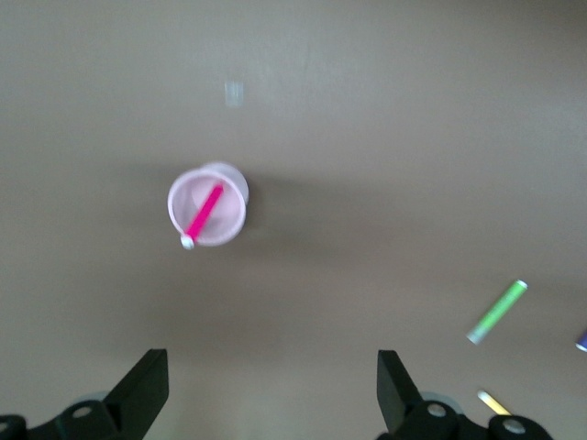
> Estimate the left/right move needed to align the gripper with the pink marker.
Left by 4.6 in.
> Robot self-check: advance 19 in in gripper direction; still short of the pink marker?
No.
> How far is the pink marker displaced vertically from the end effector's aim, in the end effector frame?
Up by 1.0 in.
